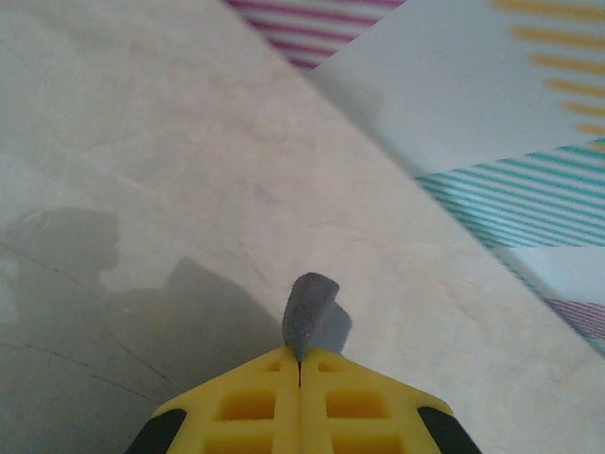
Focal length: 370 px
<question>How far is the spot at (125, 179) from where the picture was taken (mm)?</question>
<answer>Its depth is about 128 millimetres.</answer>
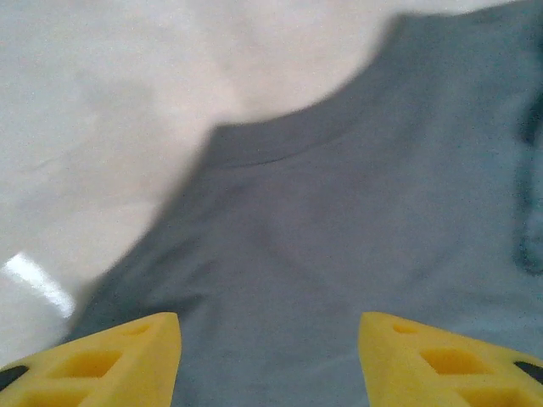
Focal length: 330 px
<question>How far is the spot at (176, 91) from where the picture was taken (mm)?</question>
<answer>Its depth is about 181 millimetres.</answer>
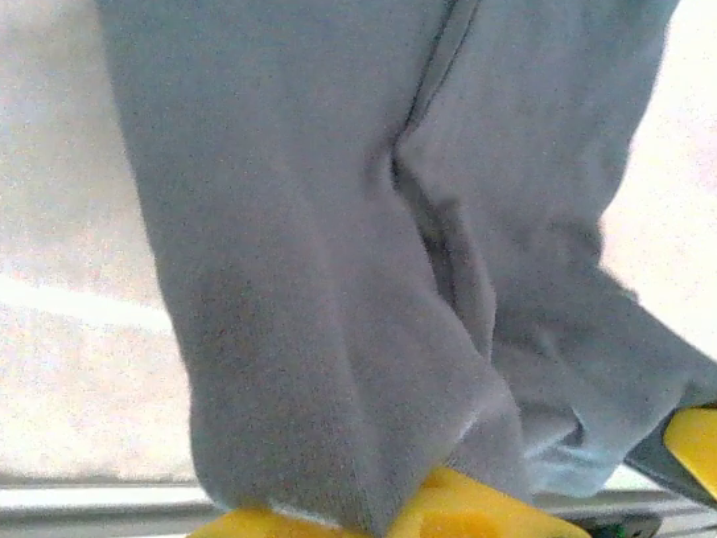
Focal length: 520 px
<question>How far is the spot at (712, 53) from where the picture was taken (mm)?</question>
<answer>Its depth is about 278 millimetres.</answer>
